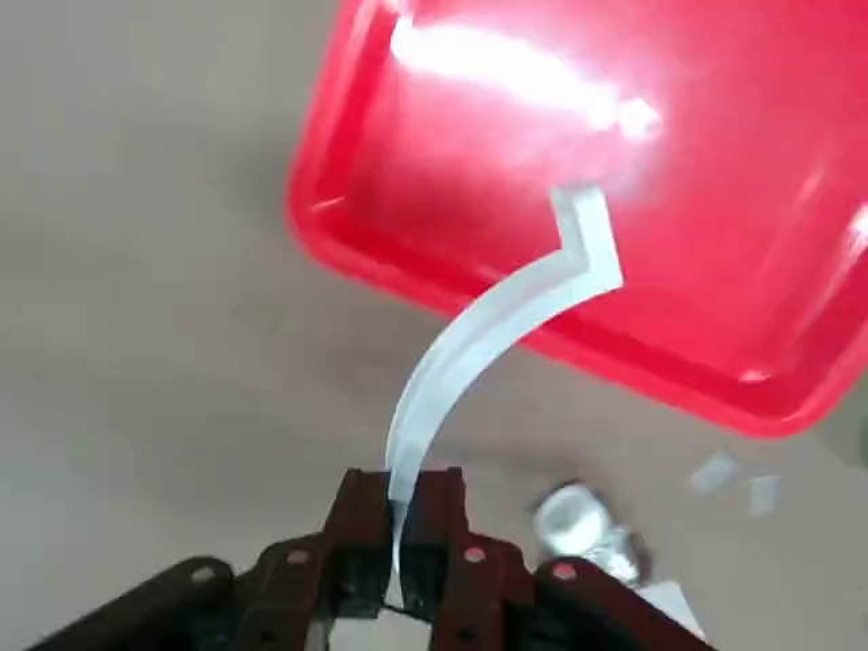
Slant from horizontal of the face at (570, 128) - 1°
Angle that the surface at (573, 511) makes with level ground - 79°
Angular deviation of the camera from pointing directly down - 20°
